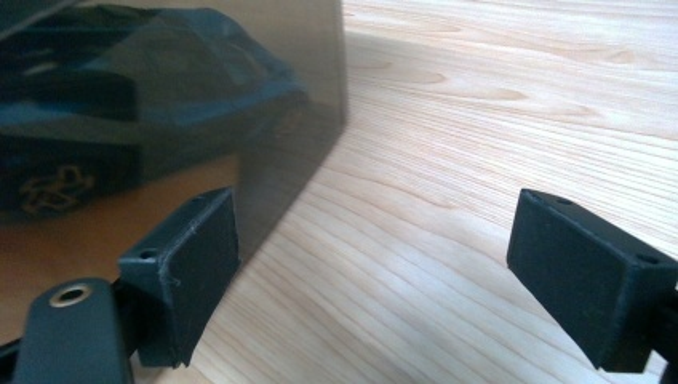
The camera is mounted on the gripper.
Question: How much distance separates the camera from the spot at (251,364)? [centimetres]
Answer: 13.4 centimeters

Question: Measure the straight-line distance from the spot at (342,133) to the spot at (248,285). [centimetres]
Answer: 10.4 centimeters

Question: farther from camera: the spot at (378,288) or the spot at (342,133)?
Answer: the spot at (342,133)

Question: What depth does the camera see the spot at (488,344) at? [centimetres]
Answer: 12.5 centimeters

